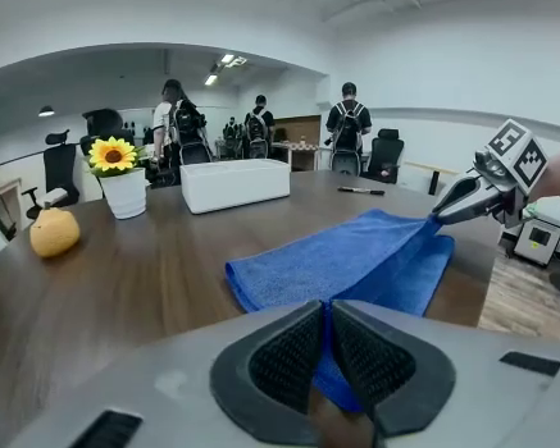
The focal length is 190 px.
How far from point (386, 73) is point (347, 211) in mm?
3042

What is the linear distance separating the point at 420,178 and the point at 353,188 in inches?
92.38

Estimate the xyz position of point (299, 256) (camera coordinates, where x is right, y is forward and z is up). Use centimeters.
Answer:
(2.5, 25.8, -4.4)

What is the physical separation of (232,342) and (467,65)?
9.897 feet

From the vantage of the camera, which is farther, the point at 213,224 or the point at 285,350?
the point at 213,224

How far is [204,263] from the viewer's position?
26.5 centimetres

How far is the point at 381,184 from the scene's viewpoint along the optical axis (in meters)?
0.662

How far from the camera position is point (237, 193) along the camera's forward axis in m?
0.454

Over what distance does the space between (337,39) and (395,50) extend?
1.273 m

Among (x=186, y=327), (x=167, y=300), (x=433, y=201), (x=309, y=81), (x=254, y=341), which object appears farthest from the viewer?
(x=309, y=81)

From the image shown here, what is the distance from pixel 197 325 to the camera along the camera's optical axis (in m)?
0.173

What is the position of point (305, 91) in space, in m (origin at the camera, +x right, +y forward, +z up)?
(0.435, 3.495, 2.768)

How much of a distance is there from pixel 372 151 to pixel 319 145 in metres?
1.272

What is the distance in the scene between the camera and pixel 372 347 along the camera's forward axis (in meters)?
0.071

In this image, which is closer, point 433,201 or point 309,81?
point 433,201

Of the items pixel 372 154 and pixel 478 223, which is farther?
pixel 372 154

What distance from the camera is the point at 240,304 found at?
0.196m

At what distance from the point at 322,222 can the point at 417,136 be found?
2736mm

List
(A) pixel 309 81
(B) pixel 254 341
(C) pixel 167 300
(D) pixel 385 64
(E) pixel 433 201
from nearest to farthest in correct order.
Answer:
1. (B) pixel 254 341
2. (C) pixel 167 300
3. (E) pixel 433 201
4. (D) pixel 385 64
5. (A) pixel 309 81

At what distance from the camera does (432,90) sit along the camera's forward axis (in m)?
1.625

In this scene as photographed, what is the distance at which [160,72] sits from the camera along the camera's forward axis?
387.3 centimetres

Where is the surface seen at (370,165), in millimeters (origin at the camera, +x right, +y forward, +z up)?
(1371, 2646, 895)

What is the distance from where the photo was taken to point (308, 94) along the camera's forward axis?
11.339 feet
